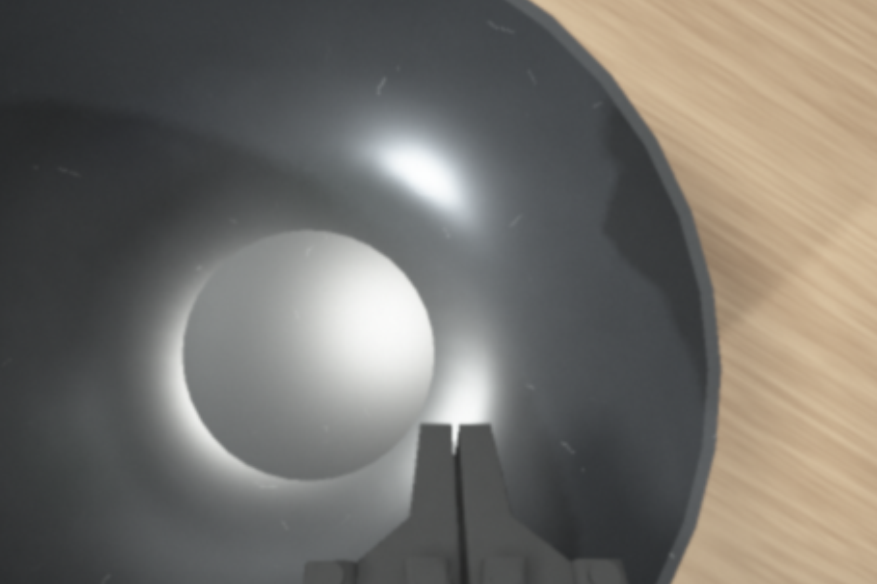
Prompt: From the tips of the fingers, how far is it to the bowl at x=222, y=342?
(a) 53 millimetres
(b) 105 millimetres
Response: b

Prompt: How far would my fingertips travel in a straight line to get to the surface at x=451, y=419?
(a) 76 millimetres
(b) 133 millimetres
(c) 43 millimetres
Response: a

